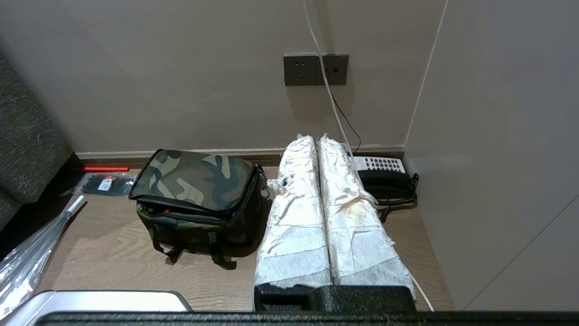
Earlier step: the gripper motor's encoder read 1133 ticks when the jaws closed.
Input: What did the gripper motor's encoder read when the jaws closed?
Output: The encoder read 1133 ticks.
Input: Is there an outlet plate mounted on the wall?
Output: Yes, there is.
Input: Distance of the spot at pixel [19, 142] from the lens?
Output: About 79.0 cm from the camera.
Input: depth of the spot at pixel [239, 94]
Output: Around 85.9 cm.
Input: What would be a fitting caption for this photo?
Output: A gripper wrapped in white tape reaches toward items laid out by a wall.
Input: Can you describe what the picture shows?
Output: A camouflage bag, a dark telephone and a few other items sit on a wood-look surface against a plain wall, with a white-taped gripper in the foreground.
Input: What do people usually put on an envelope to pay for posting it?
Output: A postage stamp
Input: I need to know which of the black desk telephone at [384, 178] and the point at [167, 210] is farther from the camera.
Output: The black desk telephone sits farther back.
